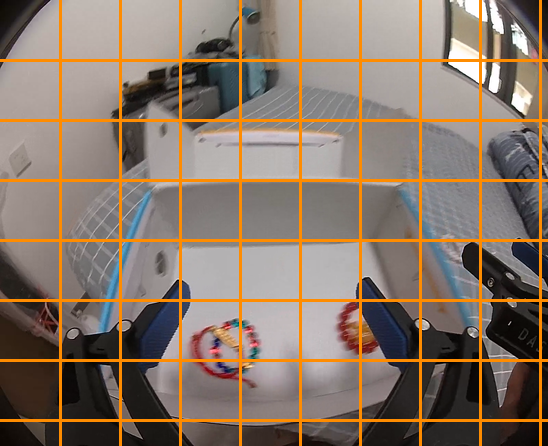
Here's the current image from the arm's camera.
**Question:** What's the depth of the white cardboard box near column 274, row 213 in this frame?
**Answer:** Close to 27.5 centimetres.

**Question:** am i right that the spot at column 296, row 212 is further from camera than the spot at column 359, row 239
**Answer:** no

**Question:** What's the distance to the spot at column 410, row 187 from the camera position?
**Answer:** I'd estimate 48.4 centimetres.

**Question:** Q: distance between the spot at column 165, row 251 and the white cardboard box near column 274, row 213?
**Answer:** Somewhere around 16.0 centimetres.

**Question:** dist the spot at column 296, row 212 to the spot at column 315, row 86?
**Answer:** Straight line: 114.8 centimetres.

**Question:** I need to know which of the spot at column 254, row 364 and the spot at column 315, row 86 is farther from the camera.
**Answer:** The spot at column 315, row 86 is further away.

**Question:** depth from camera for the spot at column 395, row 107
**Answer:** It's about 91.7 centimetres away.

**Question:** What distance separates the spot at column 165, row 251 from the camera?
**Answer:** It's roughly 26.3 centimetres from the lens.

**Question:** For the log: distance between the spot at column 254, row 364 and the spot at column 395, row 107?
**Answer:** Best guess: 131.0 centimetres.

